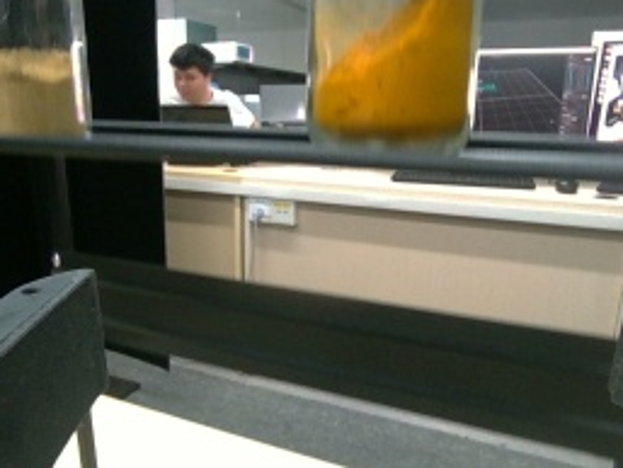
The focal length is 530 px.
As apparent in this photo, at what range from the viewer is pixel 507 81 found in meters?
1.792

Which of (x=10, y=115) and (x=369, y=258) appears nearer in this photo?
(x=10, y=115)

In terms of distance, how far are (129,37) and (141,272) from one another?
1220mm

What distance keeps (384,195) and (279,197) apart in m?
0.351

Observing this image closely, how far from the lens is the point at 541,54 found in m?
1.750

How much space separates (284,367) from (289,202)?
1.398 m

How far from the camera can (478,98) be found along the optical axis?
6.004 feet

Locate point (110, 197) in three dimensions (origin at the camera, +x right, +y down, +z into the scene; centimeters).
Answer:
(-55.5, -10.0, 145.1)

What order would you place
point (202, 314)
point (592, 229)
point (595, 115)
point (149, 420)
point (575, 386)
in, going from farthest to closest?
point (595, 115) > point (592, 229) > point (149, 420) > point (202, 314) > point (575, 386)

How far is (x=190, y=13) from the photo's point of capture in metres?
5.001

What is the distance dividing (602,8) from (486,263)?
190.42 inches

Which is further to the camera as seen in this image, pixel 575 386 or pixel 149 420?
pixel 149 420

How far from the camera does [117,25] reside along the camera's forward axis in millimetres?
1362

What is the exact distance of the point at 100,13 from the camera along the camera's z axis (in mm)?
1364

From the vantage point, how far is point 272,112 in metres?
4.952

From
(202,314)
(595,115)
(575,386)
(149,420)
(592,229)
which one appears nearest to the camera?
(575,386)

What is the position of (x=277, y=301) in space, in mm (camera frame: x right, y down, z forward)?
(-19, 38, 294)

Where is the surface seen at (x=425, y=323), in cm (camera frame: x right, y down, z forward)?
(5.7, 4.5, 26.4)

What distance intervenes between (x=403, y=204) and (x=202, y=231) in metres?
0.725

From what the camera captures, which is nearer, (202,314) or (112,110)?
(202,314)

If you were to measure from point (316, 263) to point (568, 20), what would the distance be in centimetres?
492.9

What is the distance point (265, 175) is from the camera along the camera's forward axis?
1744 mm

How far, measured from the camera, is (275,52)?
5.808 meters
